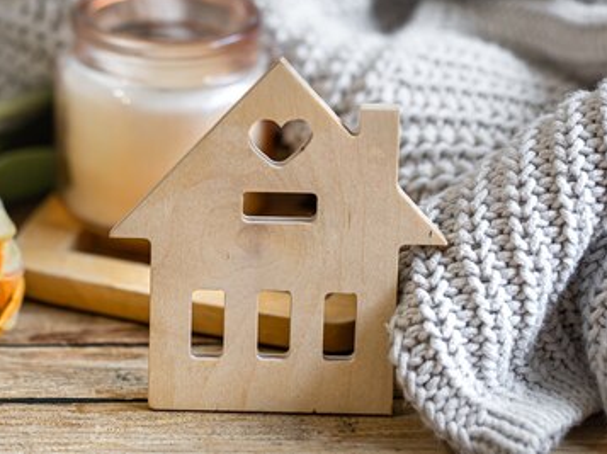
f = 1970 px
How far from the wooden house figurine at (277, 247) is the wooden tray at (128, 281) in metres? Digits only.
=> 0.090
For this image, determine the depth of the house roof. Give it in metres. Digits only.
=> 0.665
distance camera the wooden tray
Give it in metres. Digits only.
=> 0.748
Please determine how far apart the point at (480, 73) and the house roof at (288, 107) are. Give it in metres. Digits only.
=> 0.120
What depth would a depth sensor at the camera report for the glass jar in metres? Digits only.
=> 0.760
